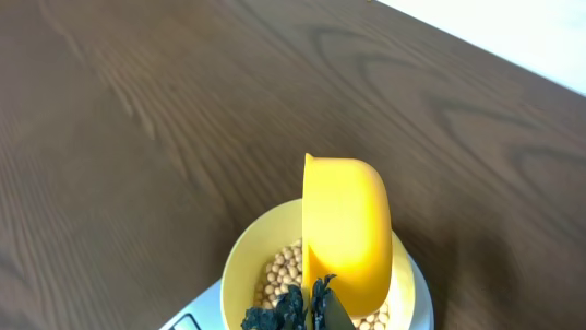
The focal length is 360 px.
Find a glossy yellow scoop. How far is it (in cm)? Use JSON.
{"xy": [346, 217], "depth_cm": 12.4}
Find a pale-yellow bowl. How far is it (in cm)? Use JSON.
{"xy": [273, 231], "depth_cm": 25.6}
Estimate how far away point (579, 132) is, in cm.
33.5
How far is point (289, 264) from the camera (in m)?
0.26
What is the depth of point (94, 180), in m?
0.40
